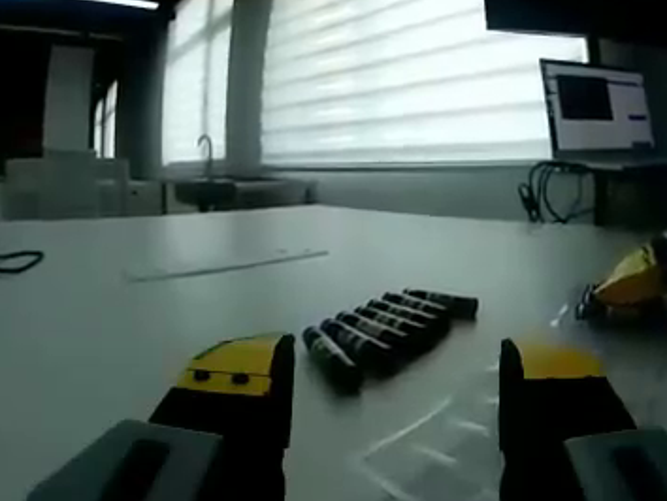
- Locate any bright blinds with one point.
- (x=374, y=0)
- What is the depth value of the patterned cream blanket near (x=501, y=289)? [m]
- can't see any patterned cream blanket
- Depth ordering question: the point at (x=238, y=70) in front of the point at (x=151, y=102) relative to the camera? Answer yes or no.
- yes
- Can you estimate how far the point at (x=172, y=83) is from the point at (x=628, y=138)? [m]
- 3.92 meters
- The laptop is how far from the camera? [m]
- 0.78 meters
